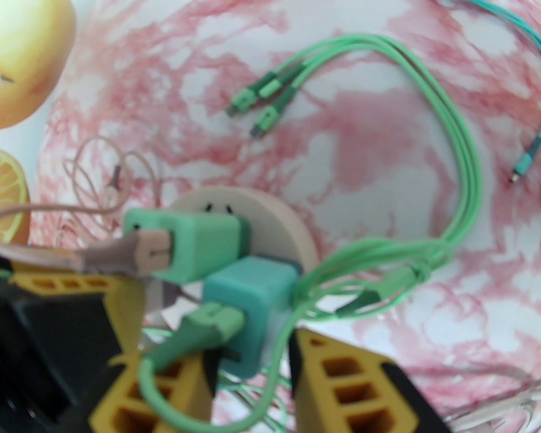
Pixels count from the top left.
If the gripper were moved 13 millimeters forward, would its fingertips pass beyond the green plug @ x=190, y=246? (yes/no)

no

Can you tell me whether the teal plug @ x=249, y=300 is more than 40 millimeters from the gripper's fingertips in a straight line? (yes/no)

no

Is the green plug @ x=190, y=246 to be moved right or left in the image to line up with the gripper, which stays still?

right

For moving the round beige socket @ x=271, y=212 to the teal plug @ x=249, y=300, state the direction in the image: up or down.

down

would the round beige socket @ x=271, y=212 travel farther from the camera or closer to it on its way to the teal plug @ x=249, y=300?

closer

